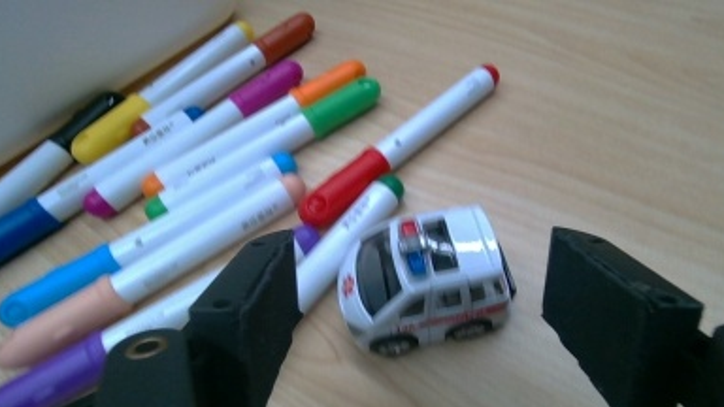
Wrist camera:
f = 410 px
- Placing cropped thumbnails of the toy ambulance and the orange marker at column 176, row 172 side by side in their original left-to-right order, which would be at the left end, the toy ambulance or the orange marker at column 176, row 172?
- The orange marker
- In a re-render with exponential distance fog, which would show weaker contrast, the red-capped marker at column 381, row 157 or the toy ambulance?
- The red-capped marker
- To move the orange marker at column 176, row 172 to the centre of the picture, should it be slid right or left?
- Right
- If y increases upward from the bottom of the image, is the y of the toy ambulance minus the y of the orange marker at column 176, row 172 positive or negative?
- Negative
